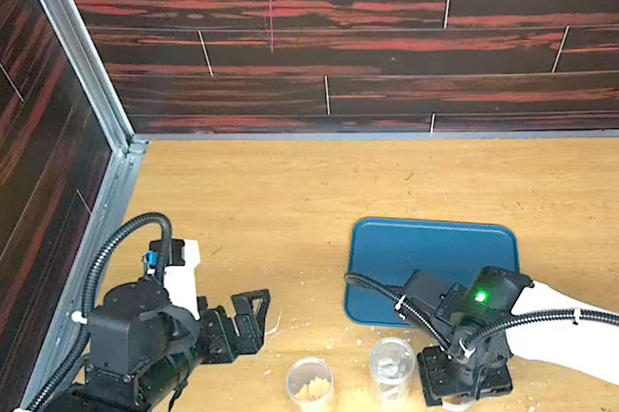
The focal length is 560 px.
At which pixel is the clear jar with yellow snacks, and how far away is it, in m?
(310, 380), 0.819 m
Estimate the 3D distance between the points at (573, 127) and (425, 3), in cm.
49.5
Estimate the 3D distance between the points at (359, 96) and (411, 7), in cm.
23.0
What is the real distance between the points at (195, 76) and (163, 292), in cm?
69.0
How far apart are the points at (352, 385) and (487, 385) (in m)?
0.263
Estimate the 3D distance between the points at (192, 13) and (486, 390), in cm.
79.3
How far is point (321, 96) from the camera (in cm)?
116.2
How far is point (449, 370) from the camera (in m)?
0.690
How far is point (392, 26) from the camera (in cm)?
102.7
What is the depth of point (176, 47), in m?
1.066
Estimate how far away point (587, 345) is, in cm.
49.8
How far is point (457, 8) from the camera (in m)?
1.002
